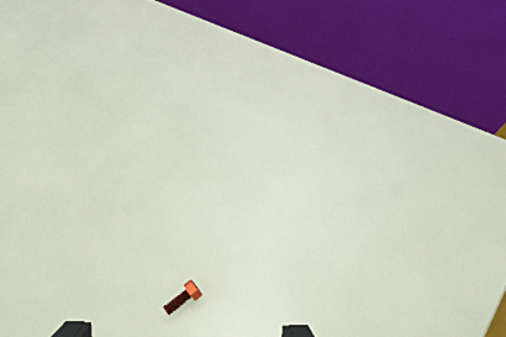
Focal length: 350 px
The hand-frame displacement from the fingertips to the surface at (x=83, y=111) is 0.117 meters left, 0.096 meters up and 0.229 meters forward.
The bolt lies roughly 0.113 meters from the fingertips.
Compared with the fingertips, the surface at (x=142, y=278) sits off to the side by 0.045 meters left.
